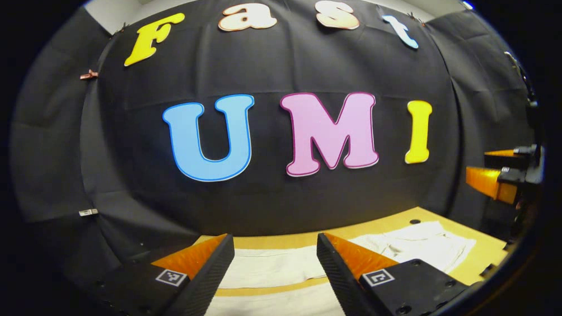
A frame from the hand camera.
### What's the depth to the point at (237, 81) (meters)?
The distance between the lens and the point at (237, 81) is 0.537 m.

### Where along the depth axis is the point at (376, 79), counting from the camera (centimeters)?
In this image, the depth of the point at (376, 79) is roughly 57.2 cm.

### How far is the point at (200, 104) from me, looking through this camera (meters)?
The range from the camera to the point at (200, 104) is 0.533 m.

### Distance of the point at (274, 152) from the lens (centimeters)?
The point at (274, 152) appears at a camera distance of 57.2 cm.

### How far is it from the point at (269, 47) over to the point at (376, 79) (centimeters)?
The distance from the point at (269, 47) to the point at (376, 79) is 43.5 cm.

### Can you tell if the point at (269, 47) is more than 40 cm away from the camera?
yes

